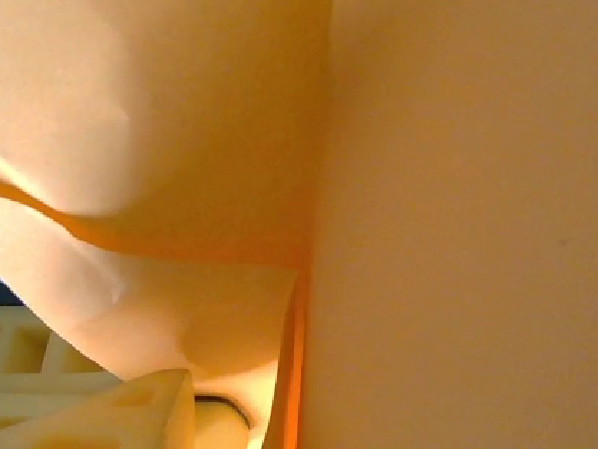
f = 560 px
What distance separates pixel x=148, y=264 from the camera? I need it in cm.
8.3
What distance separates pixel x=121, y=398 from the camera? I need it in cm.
7.8
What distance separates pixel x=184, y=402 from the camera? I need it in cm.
8.6
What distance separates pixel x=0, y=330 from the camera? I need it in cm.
11.0
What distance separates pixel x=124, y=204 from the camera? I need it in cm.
7.7
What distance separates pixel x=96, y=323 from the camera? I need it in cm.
8.6
